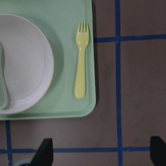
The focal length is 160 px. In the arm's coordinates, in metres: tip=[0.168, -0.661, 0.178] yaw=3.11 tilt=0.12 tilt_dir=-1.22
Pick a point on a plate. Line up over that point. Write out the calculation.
Plate: at (25, 62)
Spot straight below the gripper: (98, 111)
Gap right in the image ≈ -0.151 m
Gap up in the image ≈ 0.106 m
Image right, in the arm's axes = (cos(yaw), sin(yaw)) = (cos(3.11), sin(3.11)) = (-1.000, 0.032)
Image up, in the arm's axes = (-sin(yaw), cos(yaw)) = (-0.032, -1.000)
Move = gap right × image right + gap up × image up = -0.151 × (-1.000, 0.032) + 0.106 × (-0.032, -1.000) = (0.148, -0.111) m
Goal = tip + move = (0.168, -0.661) + (0.148, -0.111) = (0.316, -0.772) m
Length of the move = √(0.148² + (-0.111)²) = 0.185 m
Lined up already (within 0.02 m)? 0.185 ≥ 0.02, so no
